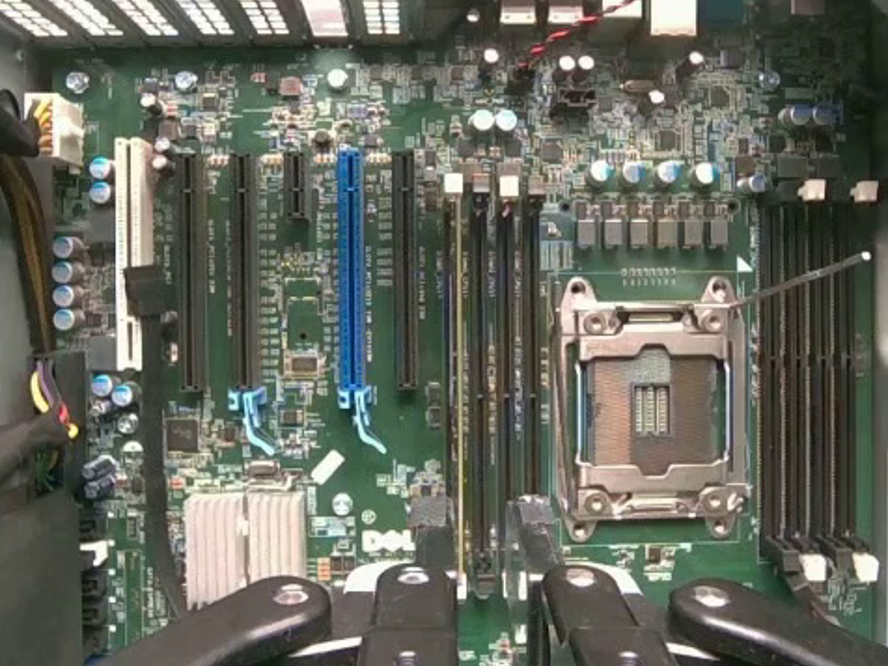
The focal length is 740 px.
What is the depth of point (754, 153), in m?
0.290
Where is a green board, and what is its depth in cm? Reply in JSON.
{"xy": [413, 99], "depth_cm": 28.7}
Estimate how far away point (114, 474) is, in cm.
28.3
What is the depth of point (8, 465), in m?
0.219
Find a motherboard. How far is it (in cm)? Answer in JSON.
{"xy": [463, 263], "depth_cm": 28.5}
